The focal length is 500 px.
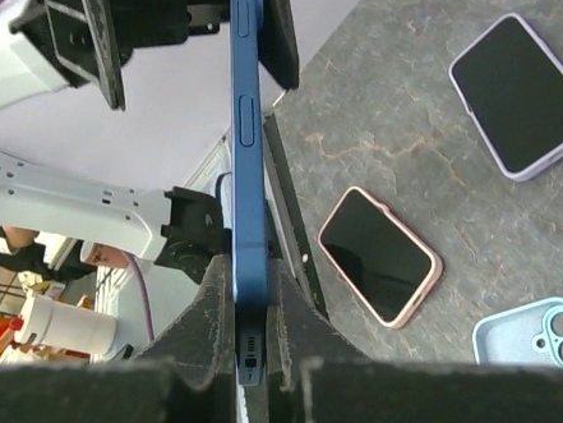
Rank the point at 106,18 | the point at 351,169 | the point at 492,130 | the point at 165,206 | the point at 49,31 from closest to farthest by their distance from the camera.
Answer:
the point at 106,18
the point at 49,31
the point at 492,130
the point at 165,206
the point at 351,169

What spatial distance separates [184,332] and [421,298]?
0.360 meters

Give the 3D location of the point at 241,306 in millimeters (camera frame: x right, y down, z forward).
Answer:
(-8, 20, 106)

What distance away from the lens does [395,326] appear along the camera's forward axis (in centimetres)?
42.9

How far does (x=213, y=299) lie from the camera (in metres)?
0.107

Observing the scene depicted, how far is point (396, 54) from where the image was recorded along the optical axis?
1.846 feet

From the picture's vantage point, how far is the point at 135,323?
87.9 centimetres

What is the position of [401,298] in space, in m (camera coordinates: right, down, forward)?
(0.101, 0.073, 0.427)

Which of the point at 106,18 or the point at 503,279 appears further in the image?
the point at 503,279

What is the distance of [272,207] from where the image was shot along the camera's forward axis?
0.652m

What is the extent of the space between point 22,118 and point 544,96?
0.716 metres

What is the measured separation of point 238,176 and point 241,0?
67mm

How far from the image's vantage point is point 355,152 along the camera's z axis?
561 millimetres

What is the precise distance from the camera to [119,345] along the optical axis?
2.974 ft

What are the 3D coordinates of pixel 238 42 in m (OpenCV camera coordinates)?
(-0.013, -0.049, 0.145)

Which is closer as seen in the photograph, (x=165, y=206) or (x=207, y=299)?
(x=207, y=299)

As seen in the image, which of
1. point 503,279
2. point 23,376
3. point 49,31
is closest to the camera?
point 23,376

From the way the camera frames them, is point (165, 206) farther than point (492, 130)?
Yes

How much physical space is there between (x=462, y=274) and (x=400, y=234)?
0.070 metres

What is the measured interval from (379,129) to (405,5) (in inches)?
6.34

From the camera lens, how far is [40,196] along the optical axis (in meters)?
0.459

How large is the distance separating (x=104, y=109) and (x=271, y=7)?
26.47 inches

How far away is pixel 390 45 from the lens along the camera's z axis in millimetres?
579
